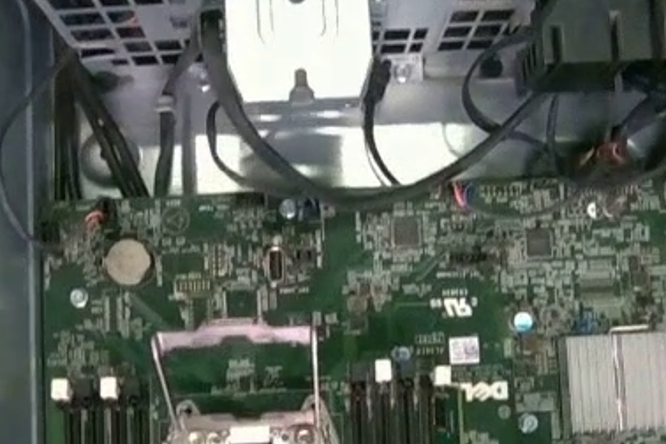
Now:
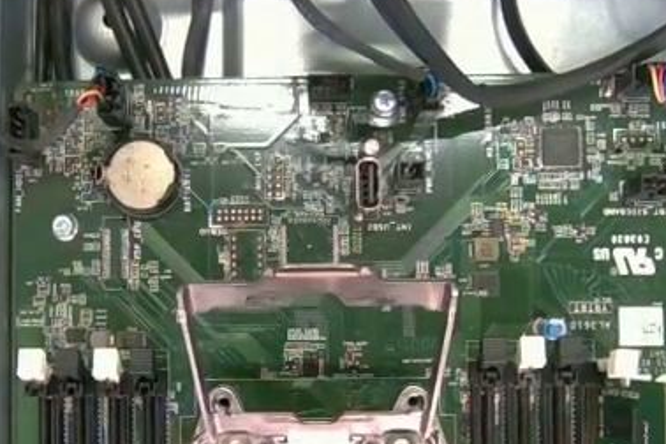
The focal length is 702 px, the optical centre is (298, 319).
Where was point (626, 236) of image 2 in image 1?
[452, 291]
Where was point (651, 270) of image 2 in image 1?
[469, 312]
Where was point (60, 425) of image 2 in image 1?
[79, 430]
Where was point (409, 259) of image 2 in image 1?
[308, 311]
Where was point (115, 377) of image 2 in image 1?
[115, 396]
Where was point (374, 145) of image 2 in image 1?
[279, 238]
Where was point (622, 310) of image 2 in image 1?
[451, 340]
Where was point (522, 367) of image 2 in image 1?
[378, 380]
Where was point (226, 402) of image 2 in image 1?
[189, 410]
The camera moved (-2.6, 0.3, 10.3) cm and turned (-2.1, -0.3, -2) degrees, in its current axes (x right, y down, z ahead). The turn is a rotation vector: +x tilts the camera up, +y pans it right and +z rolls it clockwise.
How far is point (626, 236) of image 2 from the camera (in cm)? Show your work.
Same point in image 1: (452, 291)
Lens distortion: small
With the camera's turn undone = (452, 291) rotated by (2.1, 0.3, 2) degrees = (458, 271)
Parallax in x = 458 - 626 = -168 px
Pixels from centre = 458 - 298 = 160 px
Depth = (focal length · move right - pixels from centre · move ahead) / parallax = (702 · (-2.6) - 160 · 10.3) / (-168) = (-1825.2 - 1648) / (-168) = -3473.2 / (-168) = 20.7 cm
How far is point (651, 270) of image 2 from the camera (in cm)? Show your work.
Same point in image 1: (469, 312)
Lens distortion: small
With the camera's turn undone = (469, 312) rotated by (2.1, 0.3, 2) degrees = (474, 292)
Parallax in x = 474 - 651 = -177 px
Pixels from centre = 474 - 298 = 176 px
Depth = (focal length · move right - pixels from centre · move ahead) / parallax = (702 · (-2.6) - 176 · 10.3) / (-177) = (-1825.2 - 1812.8) / (-177) = -3638 / (-177) = 20.6 cm
